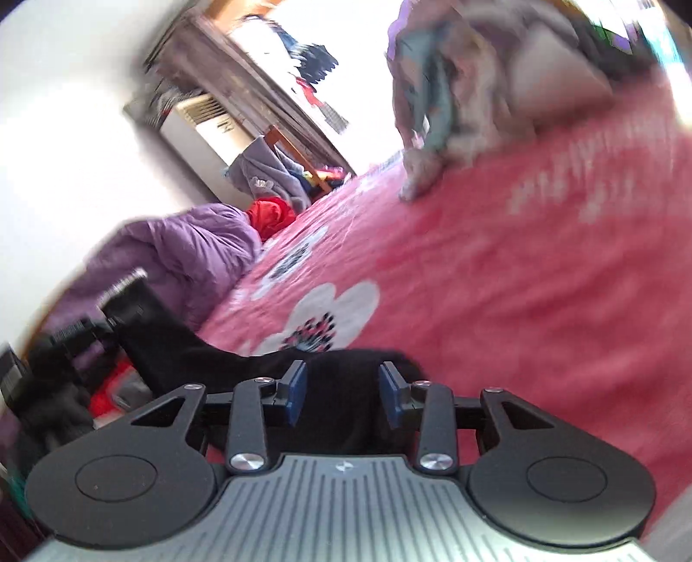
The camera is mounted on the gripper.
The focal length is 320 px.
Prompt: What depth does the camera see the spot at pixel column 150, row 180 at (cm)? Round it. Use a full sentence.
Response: In this image, the depth of the spot at pixel column 150, row 180 is roughly 181 centimetres.

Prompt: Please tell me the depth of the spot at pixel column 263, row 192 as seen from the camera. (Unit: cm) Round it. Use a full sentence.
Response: The distance from the camera to the spot at pixel column 263, row 192 is 154 centimetres.

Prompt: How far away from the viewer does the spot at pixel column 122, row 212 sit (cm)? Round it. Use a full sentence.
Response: From where the picture was taken, the spot at pixel column 122, row 212 is about 160 centimetres away.

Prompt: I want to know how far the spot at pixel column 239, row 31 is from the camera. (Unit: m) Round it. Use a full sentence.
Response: The z-distance from the camera to the spot at pixel column 239, row 31 is 2.02 metres.

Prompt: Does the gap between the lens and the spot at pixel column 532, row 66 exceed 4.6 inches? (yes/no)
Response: yes

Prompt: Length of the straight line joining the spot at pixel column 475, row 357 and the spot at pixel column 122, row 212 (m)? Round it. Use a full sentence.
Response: The straight-line distance between the spot at pixel column 475, row 357 and the spot at pixel column 122, row 212 is 2.09 metres.

